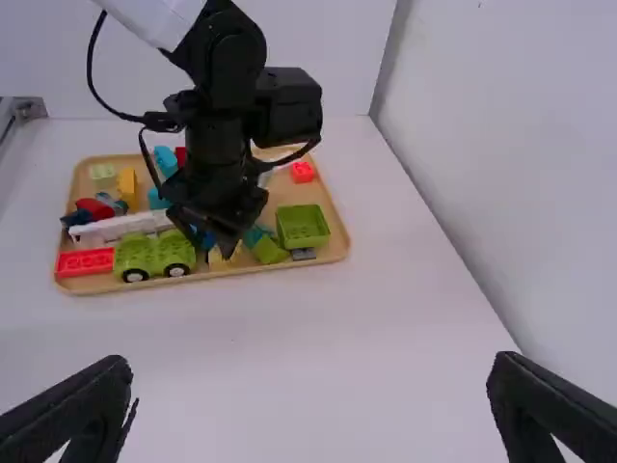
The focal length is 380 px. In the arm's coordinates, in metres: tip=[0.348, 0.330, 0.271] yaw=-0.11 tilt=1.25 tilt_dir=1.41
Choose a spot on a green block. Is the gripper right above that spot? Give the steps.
Green block: pixel (301, 224)
Where the gripper would land: below the image
Error right in the image: about 0.024 m
Error up in the image: about 0.340 m
Image right, in the arm's axes = (cos(yaw), sin(yaw)) = (cos(-0.11), sin(-0.11)) = (0.994, -0.110)
Image up, in the arm's axes = (-sin(yaw), cos(yaw)) = (0.110, 0.994)
Move = error right * image right + error up * image up = 0.024 * (0.994, -0.110) + 0.340 * (0.110, 0.994) = (0.061, 0.335) m
New position = tip + move = (0.348, 0.330) + (0.061, 0.335) = (0.409, 0.665) m
Distance to move = sqrt(0.061^2 + 0.335^2) = 0.341 m
Lined up (within 0.02 m)? 0.341 >= 0.02, so no
